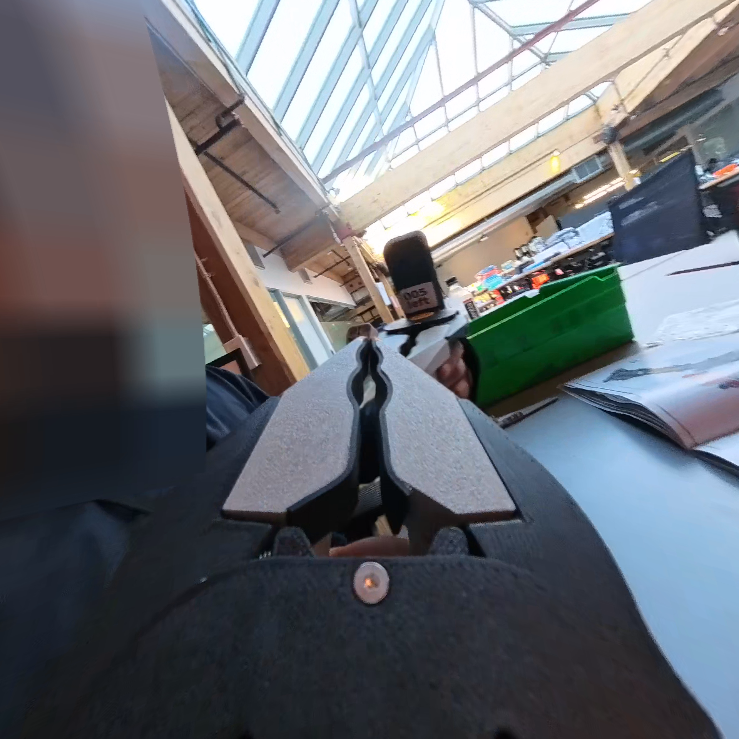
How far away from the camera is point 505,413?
390mm

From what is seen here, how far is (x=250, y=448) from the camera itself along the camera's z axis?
0.257ft

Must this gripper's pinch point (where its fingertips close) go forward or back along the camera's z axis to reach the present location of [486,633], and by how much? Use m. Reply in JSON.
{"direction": "back", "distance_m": 0.108}

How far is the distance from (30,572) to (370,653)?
0.255 meters

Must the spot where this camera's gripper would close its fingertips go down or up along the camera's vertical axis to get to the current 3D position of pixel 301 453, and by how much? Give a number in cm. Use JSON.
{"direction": "down", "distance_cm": 3.5}

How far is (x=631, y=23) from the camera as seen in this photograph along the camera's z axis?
407.7cm

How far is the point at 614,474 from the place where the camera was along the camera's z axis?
0.701 ft

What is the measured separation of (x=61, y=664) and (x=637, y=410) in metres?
0.400

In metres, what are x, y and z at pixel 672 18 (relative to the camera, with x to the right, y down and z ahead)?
(3.881, -4.502, 3.975)

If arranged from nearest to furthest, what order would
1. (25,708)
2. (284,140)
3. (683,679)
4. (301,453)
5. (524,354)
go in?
(301,453) → (683,679) → (25,708) → (524,354) → (284,140)

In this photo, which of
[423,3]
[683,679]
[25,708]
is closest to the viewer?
[683,679]

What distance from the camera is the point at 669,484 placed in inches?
7.30

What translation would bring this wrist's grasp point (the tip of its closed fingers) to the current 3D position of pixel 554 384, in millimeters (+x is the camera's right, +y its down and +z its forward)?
(240, 33, 249)

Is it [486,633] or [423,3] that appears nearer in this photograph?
[486,633]

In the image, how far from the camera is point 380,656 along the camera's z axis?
0.138 ft

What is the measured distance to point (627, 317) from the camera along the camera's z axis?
0.400m

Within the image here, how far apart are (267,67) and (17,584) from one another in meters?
5.210

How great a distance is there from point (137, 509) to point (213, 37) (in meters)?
3.734

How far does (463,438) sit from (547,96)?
6.361 metres

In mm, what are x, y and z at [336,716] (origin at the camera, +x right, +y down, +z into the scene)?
(-4, 42, 38)

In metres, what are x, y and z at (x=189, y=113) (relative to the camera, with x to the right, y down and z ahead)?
(-1.573, -2.235, 2.705)

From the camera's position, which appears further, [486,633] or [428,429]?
[428,429]

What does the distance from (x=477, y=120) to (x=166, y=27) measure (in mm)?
4348

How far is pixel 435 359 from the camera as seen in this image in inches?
8.95

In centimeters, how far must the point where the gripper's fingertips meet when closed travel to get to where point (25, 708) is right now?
25.1

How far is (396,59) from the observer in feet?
16.127

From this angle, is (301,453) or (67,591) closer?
(301,453)
